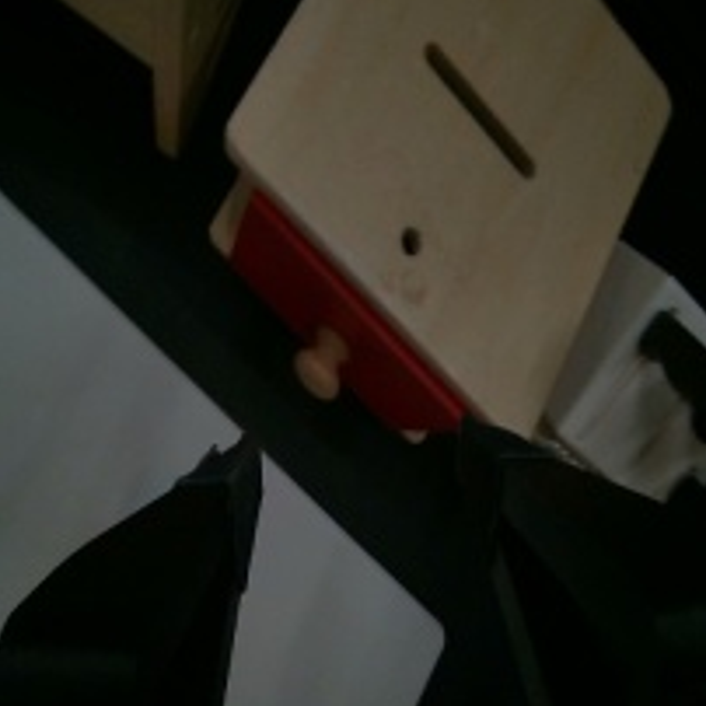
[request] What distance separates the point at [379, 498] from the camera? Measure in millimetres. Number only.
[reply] 320
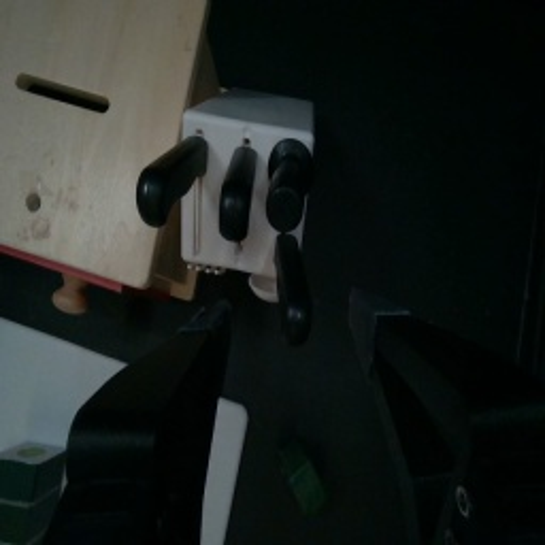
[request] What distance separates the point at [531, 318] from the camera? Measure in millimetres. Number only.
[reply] 290
